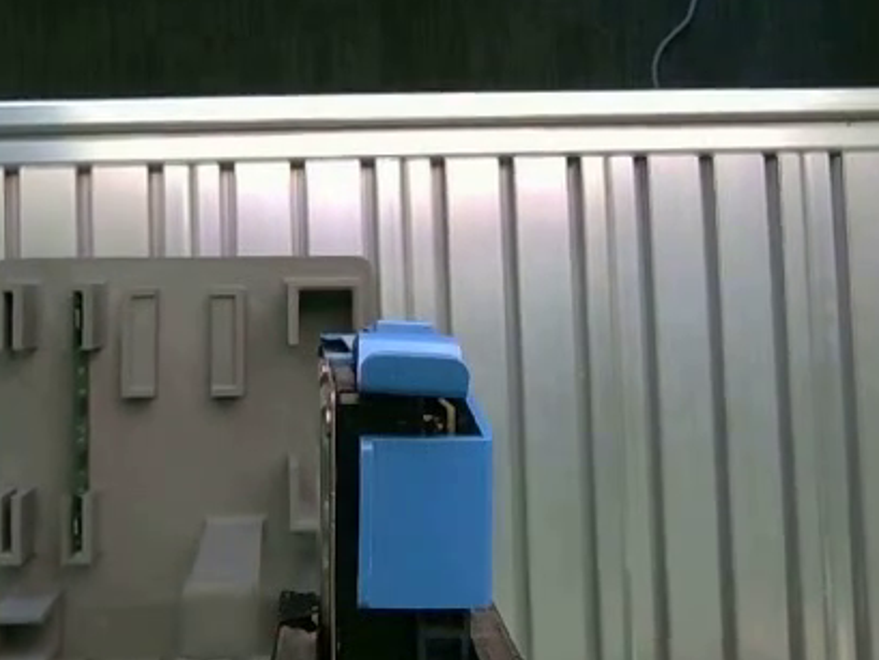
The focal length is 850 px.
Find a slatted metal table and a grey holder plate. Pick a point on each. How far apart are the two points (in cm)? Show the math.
Slatted metal table: pixel (725, 392), depth ~ 48.8 cm
Grey holder plate: pixel (168, 456), depth ~ 45.6 cm
Difference in the image plane ~ 31.6 cm
Depth difference = 48.8 - 45.6 = 3.2 cm
Straight-line distance = sqrt(difference in the image plane**2 + depth difference**2) = sqrt(31.6**2 + 3.2**2) = 31.8 cm
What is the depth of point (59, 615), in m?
0.445
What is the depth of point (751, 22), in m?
1.342
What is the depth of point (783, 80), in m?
1.342
